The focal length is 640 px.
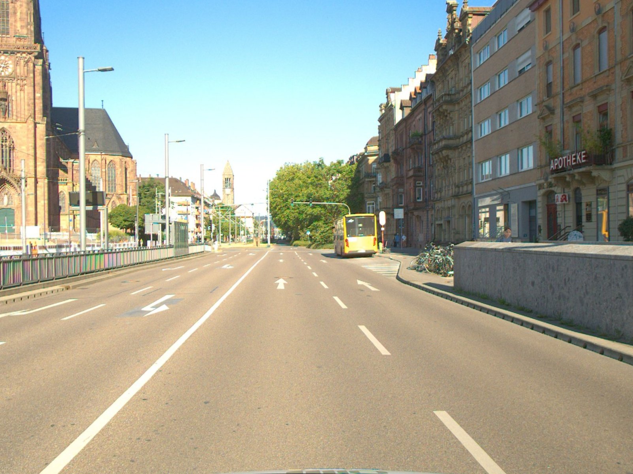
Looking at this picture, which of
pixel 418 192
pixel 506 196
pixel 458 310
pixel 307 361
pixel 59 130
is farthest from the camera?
pixel 418 192

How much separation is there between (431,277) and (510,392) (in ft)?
59.3

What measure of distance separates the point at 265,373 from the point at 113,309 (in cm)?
872

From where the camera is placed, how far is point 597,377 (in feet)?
24.4

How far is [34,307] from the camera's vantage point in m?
16.3

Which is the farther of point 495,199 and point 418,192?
point 418,192

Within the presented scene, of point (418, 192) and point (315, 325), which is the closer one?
point (315, 325)

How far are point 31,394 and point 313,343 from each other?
168 inches

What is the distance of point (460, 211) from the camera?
57.9 metres

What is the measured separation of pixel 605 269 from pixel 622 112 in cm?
2332

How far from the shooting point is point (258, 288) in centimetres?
2000

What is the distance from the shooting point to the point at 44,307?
16249mm

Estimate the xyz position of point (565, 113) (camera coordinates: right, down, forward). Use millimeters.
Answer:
(14129, -6704, 36540)

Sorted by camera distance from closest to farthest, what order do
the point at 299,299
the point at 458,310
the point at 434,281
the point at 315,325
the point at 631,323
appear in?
the point at 631,323 < the point at 315,325 < the point at 458,310 < the point at 299,299 < the point at 434,281

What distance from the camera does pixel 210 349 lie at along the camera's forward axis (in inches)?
357

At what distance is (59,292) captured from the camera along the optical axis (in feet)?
70.4

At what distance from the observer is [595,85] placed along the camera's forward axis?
33.1 meters

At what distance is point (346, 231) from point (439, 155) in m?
15.7

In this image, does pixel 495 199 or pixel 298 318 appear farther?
pixel 495 199

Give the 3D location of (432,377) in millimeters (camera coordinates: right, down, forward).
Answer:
(1332, 1541, 7362)

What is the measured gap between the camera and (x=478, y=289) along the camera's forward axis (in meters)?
16.8

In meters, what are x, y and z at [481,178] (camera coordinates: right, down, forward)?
(13.62, -4.62, 52.98)

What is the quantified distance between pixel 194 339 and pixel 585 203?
29.6 meters
